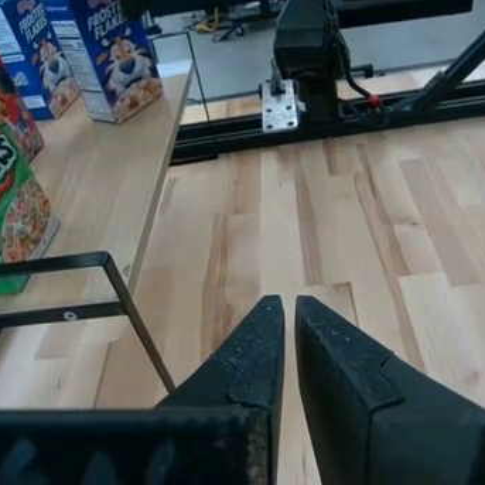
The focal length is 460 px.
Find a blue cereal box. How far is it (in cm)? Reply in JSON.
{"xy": [103, 38], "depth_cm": 41.6}
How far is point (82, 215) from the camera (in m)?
0.34
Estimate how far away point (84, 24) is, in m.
0.40
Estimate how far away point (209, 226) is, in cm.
54.2
